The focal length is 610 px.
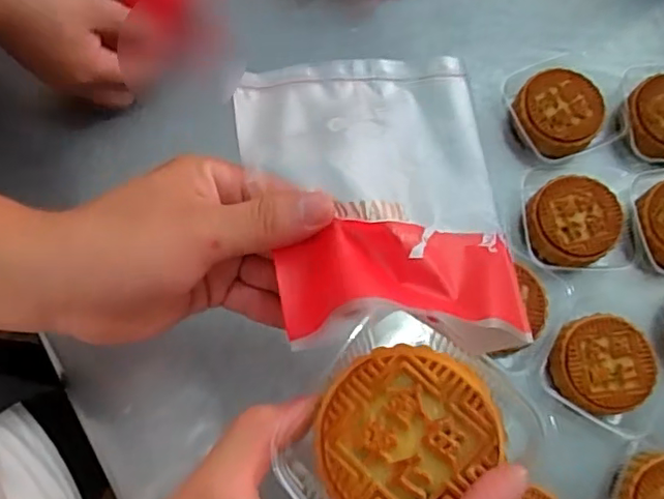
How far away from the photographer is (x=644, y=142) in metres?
0.473

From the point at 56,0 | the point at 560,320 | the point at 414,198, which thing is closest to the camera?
the point at 414,198

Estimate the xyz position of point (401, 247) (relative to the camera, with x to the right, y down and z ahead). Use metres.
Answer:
(0.027, -0.001, 0.239)

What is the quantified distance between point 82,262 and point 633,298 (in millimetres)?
399

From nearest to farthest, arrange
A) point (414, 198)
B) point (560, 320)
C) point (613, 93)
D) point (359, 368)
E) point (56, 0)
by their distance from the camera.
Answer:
point (359, 368) → point (414, 198) → point (56, 0) → point (560, 320) → point (613, 93)

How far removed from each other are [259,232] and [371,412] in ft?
0.261

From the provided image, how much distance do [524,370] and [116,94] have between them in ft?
1.181

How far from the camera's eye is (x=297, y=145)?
0.256 metres

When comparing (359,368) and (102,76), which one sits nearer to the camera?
(359,368)

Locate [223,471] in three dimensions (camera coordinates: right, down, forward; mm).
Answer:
(-36, 75, 206)

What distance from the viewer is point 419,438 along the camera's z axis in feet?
0.708

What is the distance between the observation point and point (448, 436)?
215 mm

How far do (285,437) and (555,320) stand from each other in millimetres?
278

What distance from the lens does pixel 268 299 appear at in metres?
0.281

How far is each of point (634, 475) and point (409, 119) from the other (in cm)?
29.6

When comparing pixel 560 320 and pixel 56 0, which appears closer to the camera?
pixel 56 0

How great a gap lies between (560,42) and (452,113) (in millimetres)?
281

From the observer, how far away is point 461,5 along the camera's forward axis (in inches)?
20.92

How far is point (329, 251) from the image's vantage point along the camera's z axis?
0.249 metres

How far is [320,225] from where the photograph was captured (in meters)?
0.242

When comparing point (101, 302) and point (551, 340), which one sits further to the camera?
point (551, 340)

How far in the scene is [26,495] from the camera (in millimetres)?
344

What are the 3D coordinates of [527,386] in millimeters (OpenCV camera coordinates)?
(137, 96, 428)
